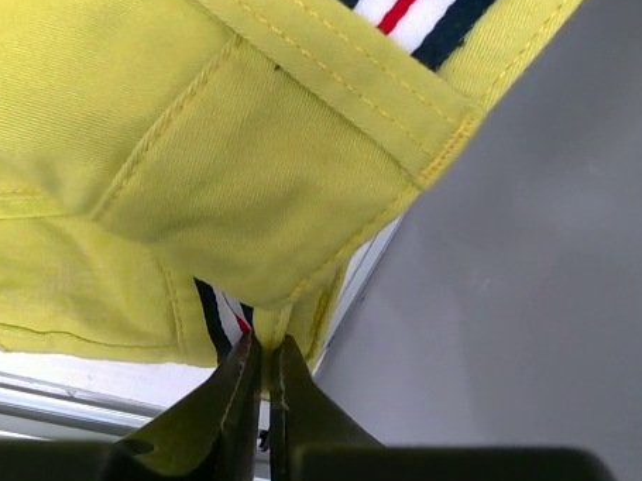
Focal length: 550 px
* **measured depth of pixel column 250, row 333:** 13.7 cm
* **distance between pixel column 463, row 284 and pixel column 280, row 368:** 10.7 cm
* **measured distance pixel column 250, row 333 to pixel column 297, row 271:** 3.1 cm
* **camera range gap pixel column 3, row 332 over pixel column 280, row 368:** 5.4 cm
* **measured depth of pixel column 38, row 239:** 15.4 cm
